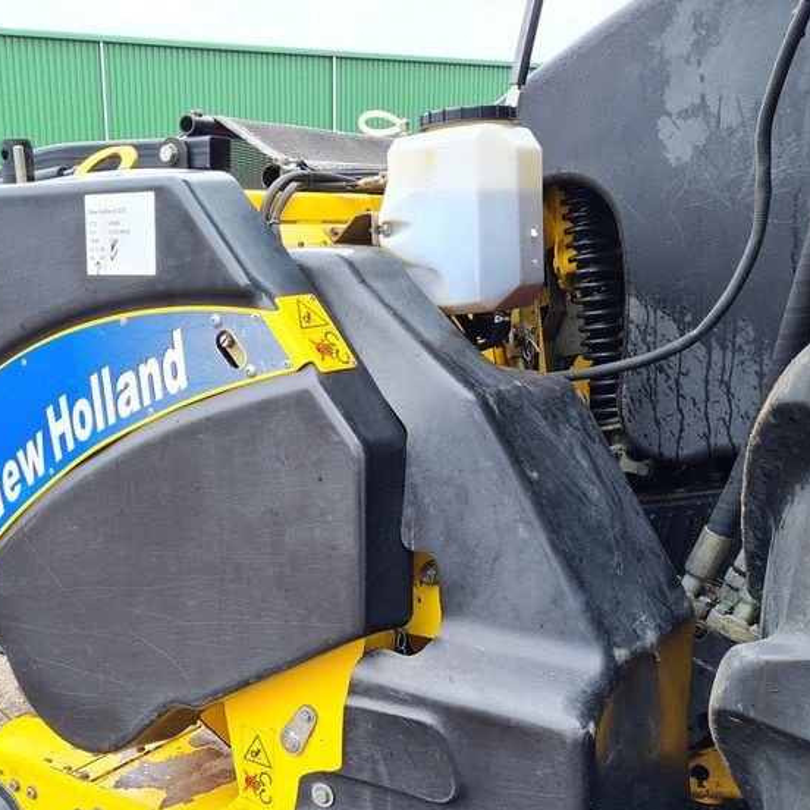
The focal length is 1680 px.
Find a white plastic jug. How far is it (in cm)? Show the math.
Location: (468, 209)
Edge pixels: (452, 110), (482, 311)
Span in the image = sqrt((482 - 452)^2 + (311 - 110)^2) = 203 px
Real span: about 31.4 cm
Depth = focal length * real span / span in the image = 1680 * 31.4 / 203 = 259.9 cm
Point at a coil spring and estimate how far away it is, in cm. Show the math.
Location: (597, 294)
Edge pixels: (589, 188), (609, 429)
Span in the image = sqrt((609 - 589)^2 + (429 - 188)^2) = 242 px
Real span: about 43.9 cm
Depth = focal length * real span / span in the image = 1680 * 43.9 / 242 = 304.8 cm
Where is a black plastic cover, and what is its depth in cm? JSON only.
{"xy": [514, 640], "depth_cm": 238.3}
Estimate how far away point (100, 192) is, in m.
2.573
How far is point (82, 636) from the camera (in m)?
2.782
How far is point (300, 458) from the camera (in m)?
2.435
